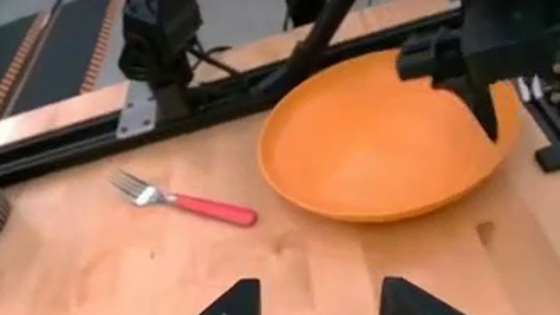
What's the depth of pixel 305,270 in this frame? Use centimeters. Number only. 45.8
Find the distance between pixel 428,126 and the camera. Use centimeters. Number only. 55.3
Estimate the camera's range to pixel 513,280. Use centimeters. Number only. 39.6
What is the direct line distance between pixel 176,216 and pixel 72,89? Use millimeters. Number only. 2309
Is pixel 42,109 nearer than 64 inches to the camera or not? Yes.
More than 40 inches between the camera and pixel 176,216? No.
